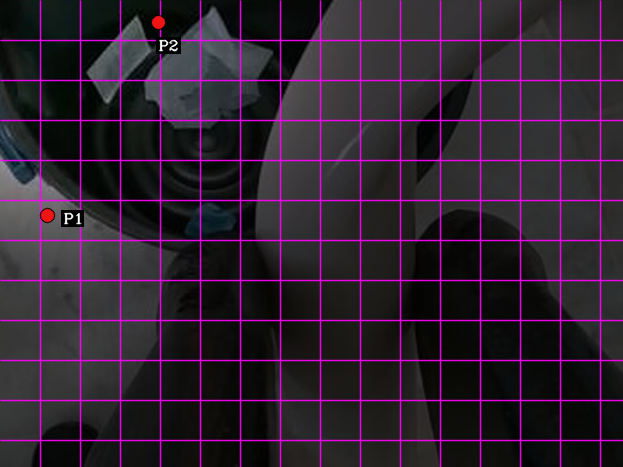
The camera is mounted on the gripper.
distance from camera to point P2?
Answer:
Its depth is about 24.4 inches.
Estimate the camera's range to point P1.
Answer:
It's about 25.0 inches away.
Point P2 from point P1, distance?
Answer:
Around 7.9 inches.
